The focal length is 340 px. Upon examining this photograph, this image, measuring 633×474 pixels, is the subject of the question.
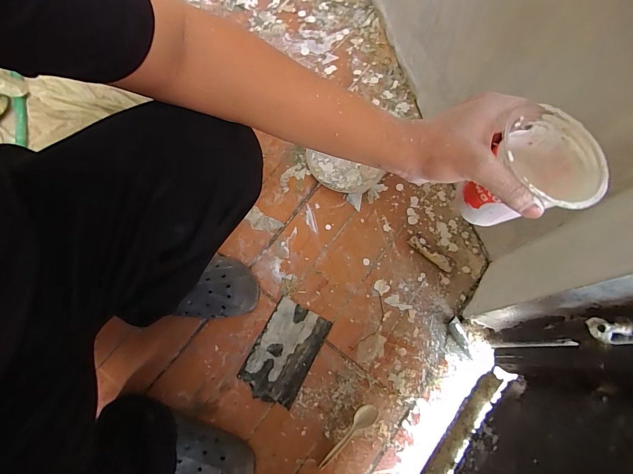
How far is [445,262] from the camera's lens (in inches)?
26.60

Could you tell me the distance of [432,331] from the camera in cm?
65.7

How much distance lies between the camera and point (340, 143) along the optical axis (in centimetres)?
31.0

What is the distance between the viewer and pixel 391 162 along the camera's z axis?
1.013 feet

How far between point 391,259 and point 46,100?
87.7 centimetres

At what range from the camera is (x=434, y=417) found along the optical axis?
0.612 metres

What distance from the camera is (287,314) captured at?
66.0 cm

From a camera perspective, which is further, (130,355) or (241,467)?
(130,355)

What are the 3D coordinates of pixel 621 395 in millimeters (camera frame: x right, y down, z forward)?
(298, 155, 328)

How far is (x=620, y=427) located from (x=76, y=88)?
111.3 centimetres

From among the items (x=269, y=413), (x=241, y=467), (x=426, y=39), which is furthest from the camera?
(x=426, y=39)

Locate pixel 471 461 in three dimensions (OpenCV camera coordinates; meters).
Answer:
(0.222, 0.321, 0.481)

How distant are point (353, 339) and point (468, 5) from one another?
627 mm

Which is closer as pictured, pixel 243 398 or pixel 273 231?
pixel 243 398

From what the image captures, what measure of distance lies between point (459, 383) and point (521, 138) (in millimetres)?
493

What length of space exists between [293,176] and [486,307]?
0.460m

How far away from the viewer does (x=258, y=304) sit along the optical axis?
2.165 ft

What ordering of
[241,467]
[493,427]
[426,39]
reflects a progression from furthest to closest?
[426,39] → [241,467] → [493,427]

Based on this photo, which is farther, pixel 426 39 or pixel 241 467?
pixel 426 39

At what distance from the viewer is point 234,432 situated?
59.7 centimetres

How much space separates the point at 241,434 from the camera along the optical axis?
1.958 feet

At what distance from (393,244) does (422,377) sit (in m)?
0.263

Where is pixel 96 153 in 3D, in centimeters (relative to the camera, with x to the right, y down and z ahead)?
(-23.0, -8.7, 35.1)
